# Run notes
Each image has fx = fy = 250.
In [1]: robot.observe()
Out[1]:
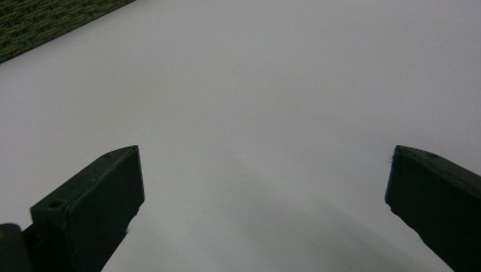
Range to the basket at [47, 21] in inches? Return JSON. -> {"answer_in": 14.0}
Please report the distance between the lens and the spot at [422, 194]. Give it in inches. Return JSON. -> {"answer_in": 2.8}
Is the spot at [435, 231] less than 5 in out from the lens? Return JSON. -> {"answer": true}
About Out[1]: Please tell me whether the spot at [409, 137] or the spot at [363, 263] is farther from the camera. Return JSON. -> {"answer": "spot at [409, 137]"}
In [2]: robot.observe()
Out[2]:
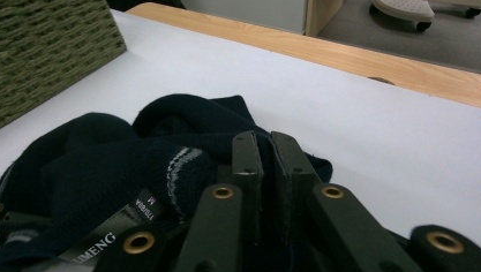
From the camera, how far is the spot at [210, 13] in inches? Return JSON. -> {"answer_in": 67.0}
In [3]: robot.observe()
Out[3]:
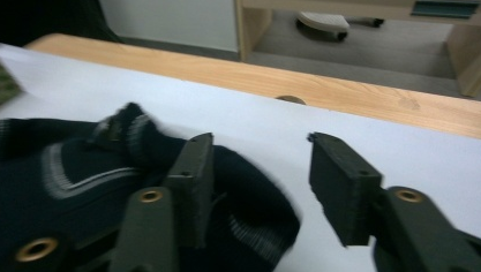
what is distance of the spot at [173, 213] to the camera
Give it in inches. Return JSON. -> {"answer_in": 2.4}
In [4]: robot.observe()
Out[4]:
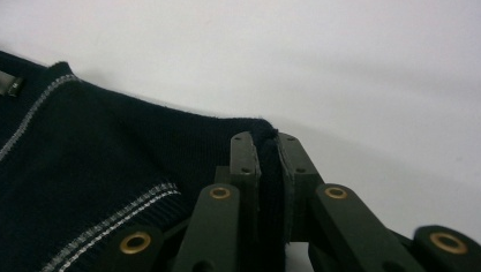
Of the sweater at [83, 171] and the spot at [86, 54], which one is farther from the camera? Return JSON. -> {"answer": "spot at [86, 54]"}
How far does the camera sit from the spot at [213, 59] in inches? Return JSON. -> {"answer_in": 7.2}
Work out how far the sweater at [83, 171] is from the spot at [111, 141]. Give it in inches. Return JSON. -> {"answer_in": 0.8}
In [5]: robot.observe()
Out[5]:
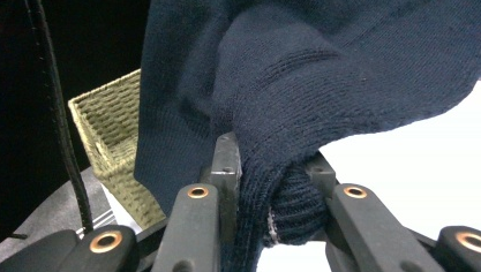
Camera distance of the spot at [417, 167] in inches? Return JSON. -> {"answer_in": 12.1}
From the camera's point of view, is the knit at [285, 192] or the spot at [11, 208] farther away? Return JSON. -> {"answer": "spot at [11, 208]"}
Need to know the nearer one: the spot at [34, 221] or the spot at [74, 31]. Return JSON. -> {"answer": "spot at [74, 31]"}
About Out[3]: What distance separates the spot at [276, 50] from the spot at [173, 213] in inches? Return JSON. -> {"answer_in": 65.9}
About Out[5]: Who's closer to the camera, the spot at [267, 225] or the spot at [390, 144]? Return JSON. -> {"answer": "spot at [267, 225]"}
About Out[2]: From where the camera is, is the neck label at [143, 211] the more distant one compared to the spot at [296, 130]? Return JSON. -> {"answer": false}
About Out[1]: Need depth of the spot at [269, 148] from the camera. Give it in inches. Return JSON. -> {"answer_in": 6.5}
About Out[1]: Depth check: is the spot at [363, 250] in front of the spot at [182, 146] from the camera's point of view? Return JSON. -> {"answer": true}
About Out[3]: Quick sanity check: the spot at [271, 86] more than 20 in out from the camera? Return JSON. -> {"answer": false}
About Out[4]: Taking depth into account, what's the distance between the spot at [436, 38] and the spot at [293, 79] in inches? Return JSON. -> {"answer_in": 3.6}
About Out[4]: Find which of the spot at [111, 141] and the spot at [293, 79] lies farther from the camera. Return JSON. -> {"answer": "spot at [293, 79]"}
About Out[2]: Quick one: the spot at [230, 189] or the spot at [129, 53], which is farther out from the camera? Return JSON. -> {"answer": "spot at [129, 53]"}
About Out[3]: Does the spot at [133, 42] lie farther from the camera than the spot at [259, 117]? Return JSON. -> {"answer": true}
